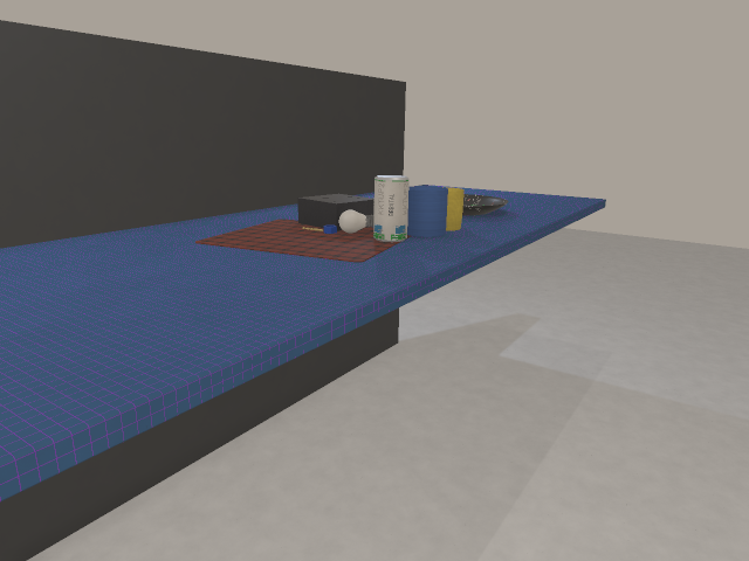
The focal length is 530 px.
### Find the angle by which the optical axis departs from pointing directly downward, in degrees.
74 deg.

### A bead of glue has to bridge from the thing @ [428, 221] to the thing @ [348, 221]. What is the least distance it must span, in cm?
2.9 cm.

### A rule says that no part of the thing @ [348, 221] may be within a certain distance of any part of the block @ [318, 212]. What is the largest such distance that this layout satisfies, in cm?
1.2 cm.

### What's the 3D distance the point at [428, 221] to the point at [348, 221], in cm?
16.2 cm.

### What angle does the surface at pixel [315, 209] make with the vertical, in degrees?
0 deg.

